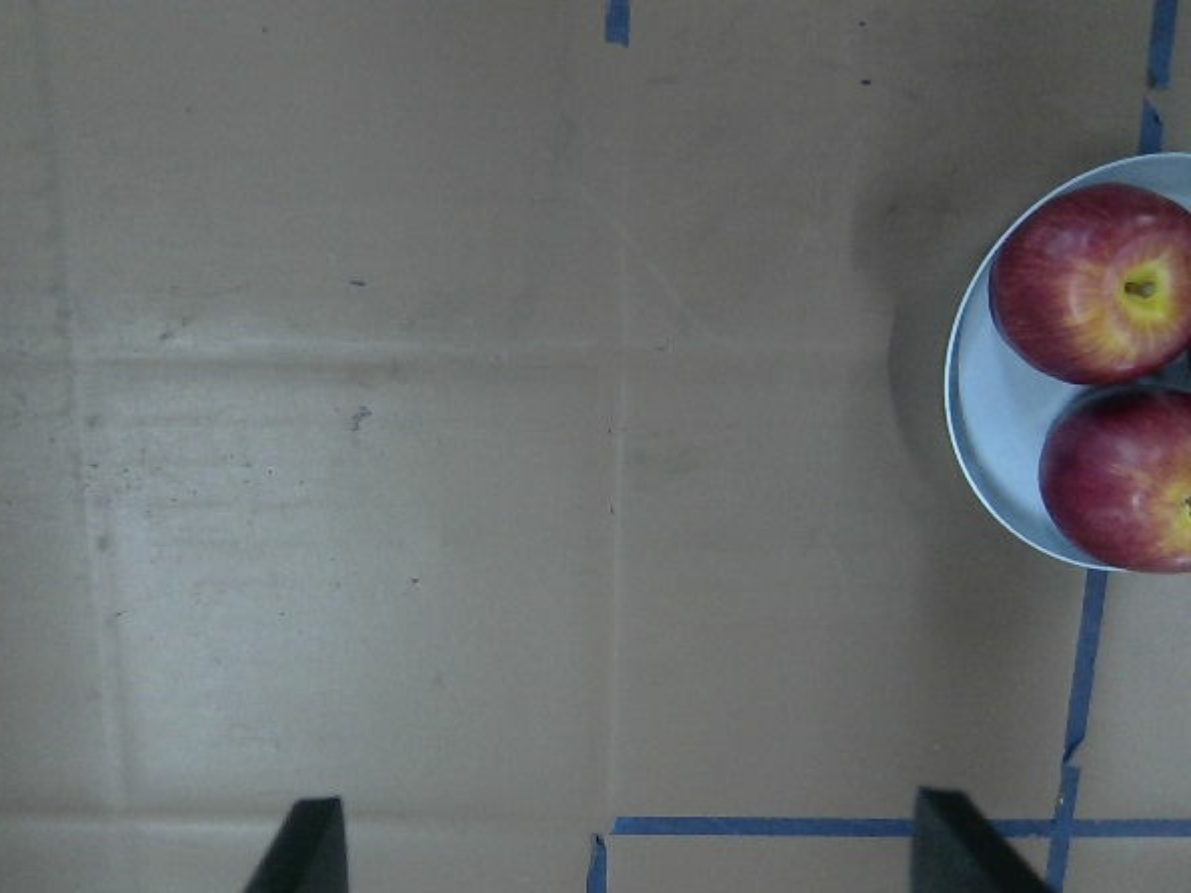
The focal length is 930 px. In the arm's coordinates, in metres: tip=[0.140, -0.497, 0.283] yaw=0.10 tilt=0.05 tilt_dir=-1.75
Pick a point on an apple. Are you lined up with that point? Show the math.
Apple: at (1091, 279)
Spot straight below the gripper: (589, 523)
Offset right in the picture ≈ 0.187 m
Offset up in the picture ≈ 0.105 m
Picture right, in the arm's axes = (cos(yaw), sin(yaw)) = (cos(0.10), sin(0.10)) = (0.995, 0.100)
Picture up, in the arm's axes = (-sin(yaw), cos(yaw)) = (-0.100, 0.995)
Move = offset right × picture right + offset up × picture up = 0.187 × (0.995, 0.100) + 0.105 × (-0.100, 0.995) = (0.176, 0.123) m
New position = tip + move = (0.140, -0.497) + (0.176, 0.123) = (0.316, -0.374) m
Length of the move = √(0.176² + 0.123²) = 0.215 m
Lined up (within 0.02 m)? 0.215 ≥ 0.02, so no
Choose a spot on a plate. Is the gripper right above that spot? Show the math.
Plate: at (1005, 405)
Spot straight below the gripper: (589, 523)
Offset right in the picture ≈ 0.186 m
Offset up in the picture ≈ 0.054 m
Picture right, in the arm's axes = (cos(yaw), sin(yaw)) = (cos(0.10), sin(0.10)) = (0.995, 0.100)
Picture up, in the arm's axes = (-sin(yaw), cos(yaw)) = (-0.100, 0.995)
Move = offset right × picture right + offset up × picture up = 0.186 × (0.995, 0.100) + 0.054 × (-0.100, 0.995) = (0.180, 0.072) m
New position = tip + move = (0.140, -0.497) + (0.180, 0.072) = (0.320, -0.425) m
Length of the move = √(0.180² + 0.072²) = 0.194 m
Lined up (within 0.02 m)? 0.194 ≥ 0.02, so no
